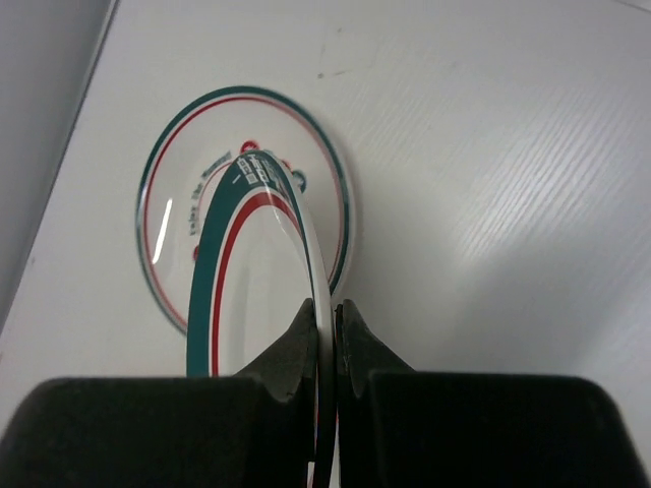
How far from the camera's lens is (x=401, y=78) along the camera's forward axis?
26.4 centimetres

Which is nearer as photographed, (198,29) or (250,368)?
(250,368)

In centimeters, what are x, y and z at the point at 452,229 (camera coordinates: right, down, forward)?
(7.6, -1.1, 25.0)

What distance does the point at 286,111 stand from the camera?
30.2 centimetres

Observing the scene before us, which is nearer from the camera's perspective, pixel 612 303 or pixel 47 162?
pixel 612 303

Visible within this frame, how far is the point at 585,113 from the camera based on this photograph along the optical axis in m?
0.217

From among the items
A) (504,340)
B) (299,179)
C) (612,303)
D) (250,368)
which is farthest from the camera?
(299,179)

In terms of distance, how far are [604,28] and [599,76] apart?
0.083ft

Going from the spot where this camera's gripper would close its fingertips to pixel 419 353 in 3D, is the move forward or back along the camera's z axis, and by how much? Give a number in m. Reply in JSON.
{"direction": "forward", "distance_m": 0.112}

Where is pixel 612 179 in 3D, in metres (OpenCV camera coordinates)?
(0.152, -0.036, 0.212)

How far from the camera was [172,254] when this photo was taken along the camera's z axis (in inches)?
13.83

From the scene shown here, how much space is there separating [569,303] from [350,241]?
13.7 cm

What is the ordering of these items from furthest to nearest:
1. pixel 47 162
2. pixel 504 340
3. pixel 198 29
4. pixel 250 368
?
pixel 47 162 → pixel 198 29 → pixel 504 340 → pixel 250 368

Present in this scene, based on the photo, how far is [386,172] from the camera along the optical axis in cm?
26.9

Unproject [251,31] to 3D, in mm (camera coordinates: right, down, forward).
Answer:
(-63, -173, 318)

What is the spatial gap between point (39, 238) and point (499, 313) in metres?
0.495

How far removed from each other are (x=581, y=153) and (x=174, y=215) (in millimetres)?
307

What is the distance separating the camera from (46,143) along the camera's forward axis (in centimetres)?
45.8

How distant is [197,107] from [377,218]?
18.6 cm

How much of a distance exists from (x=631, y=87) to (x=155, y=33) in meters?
0.378

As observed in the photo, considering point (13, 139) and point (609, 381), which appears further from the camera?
point (13, 139)

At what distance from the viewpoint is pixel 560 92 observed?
0.730 ft

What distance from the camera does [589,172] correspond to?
0.217m

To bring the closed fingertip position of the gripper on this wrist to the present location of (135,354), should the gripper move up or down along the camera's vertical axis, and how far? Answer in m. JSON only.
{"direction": "down", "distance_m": 0.081}

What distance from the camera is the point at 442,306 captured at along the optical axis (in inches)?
9.98

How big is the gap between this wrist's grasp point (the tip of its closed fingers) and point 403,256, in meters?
0.128

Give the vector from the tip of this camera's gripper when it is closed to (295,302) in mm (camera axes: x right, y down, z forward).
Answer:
(-16, 5, 56)
